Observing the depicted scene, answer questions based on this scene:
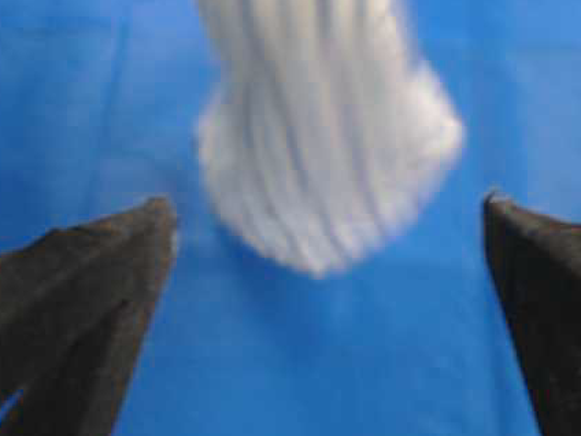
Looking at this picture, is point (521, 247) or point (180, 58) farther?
point (180, 58)

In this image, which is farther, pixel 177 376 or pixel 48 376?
pixel 177 376

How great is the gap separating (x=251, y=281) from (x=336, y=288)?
5.8 cm

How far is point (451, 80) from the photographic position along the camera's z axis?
0.684m

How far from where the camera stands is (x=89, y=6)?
730 mm

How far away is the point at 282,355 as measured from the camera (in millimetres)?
561

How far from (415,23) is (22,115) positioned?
12.74 inches

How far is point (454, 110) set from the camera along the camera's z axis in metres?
0.668

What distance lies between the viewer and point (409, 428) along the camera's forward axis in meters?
0.533

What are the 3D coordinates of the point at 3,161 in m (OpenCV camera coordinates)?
(-0.212, -0.042, 0.647)

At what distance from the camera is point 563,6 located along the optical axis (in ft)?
2.384

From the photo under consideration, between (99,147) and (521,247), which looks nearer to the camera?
(521,247)

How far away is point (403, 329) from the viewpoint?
22.47 inches

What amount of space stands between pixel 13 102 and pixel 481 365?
402mm

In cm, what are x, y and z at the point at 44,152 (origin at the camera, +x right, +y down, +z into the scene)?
(-18.2, -4.8, 65.1)

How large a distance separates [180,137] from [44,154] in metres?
0.100

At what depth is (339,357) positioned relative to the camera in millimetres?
559

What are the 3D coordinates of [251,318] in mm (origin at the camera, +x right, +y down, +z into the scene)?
(-26, 66, 577)

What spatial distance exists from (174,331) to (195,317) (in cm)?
1.6

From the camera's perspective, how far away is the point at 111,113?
0.670m

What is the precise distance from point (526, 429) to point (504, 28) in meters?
0.340
